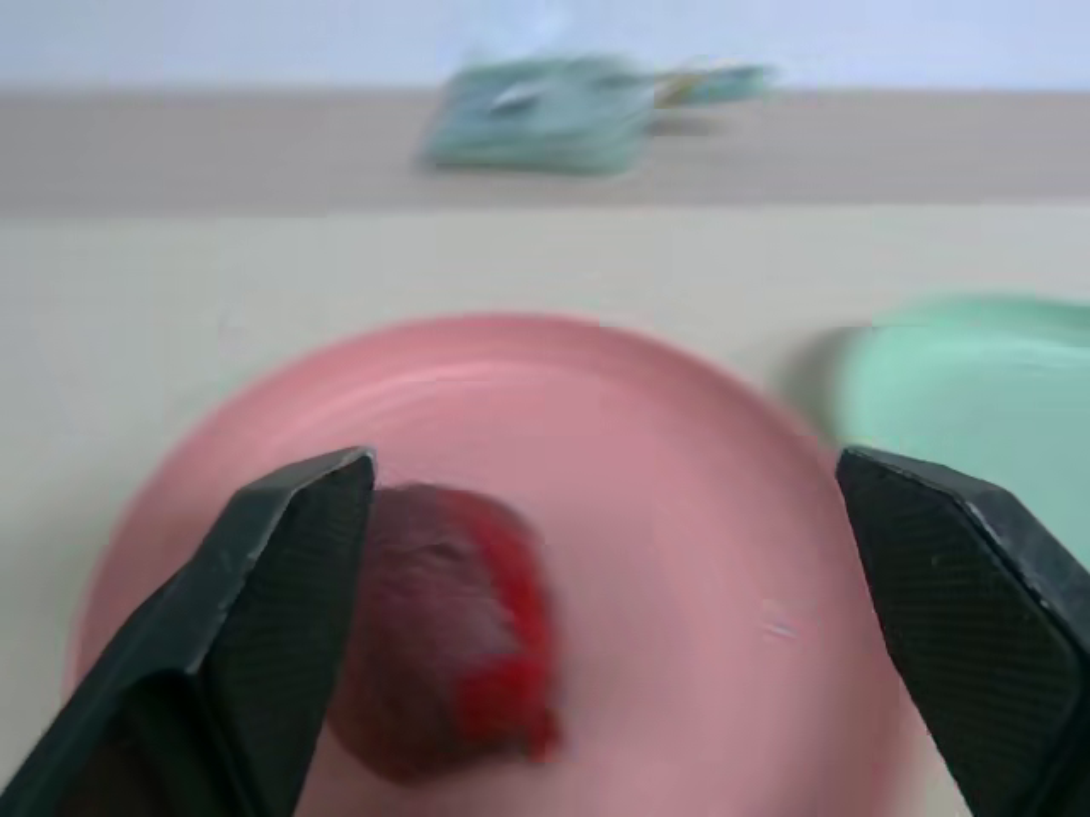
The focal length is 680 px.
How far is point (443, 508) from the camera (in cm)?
13.6
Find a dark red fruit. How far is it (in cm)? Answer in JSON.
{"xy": [453, 632], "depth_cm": 12.4}
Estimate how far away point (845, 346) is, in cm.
26.7
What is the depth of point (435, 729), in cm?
12.1
